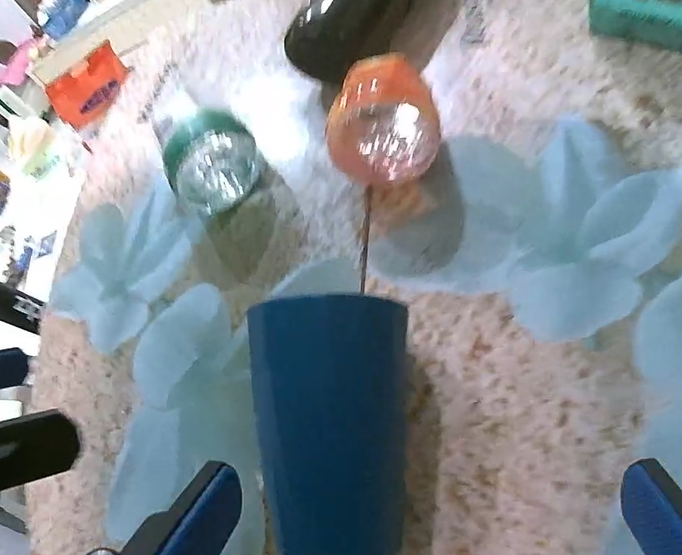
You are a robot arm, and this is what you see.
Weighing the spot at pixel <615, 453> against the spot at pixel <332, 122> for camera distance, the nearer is the spot at pixel <615, 453>.
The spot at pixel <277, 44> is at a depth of 15.0 inches.
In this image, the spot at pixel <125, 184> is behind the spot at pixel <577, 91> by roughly 4.8 inches.
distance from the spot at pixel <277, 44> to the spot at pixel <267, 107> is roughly 3.4 inches
